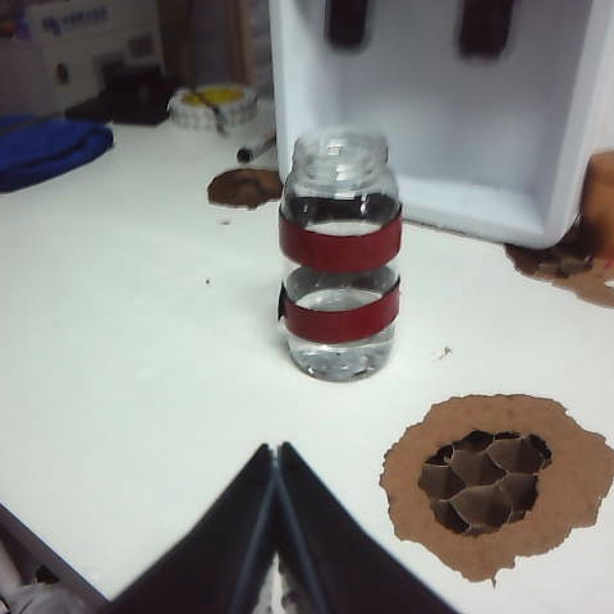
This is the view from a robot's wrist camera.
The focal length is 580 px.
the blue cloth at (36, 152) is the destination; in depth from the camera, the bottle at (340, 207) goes farther
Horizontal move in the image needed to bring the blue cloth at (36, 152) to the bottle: right.
